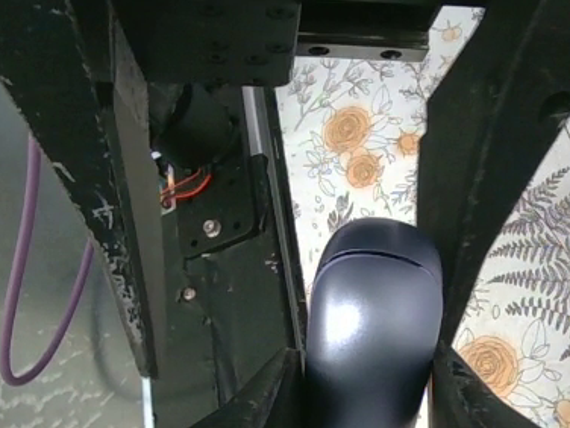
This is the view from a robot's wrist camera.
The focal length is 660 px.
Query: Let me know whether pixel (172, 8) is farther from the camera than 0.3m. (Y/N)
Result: N
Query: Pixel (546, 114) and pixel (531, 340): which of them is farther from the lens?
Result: pixel (531, 340)
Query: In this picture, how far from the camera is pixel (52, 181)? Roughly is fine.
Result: 0.66m
